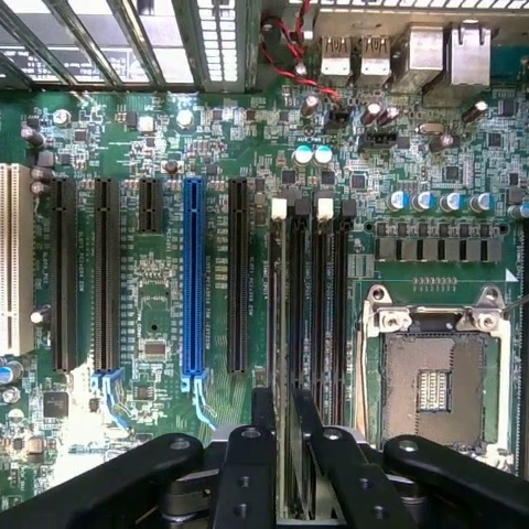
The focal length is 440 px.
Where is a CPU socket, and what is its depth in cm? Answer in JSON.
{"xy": [434, 375], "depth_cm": 20.9}
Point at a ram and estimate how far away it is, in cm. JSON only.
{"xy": [281, 331], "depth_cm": 20.7}
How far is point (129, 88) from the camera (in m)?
0.204
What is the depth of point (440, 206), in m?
0.208
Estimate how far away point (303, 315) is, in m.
0.207
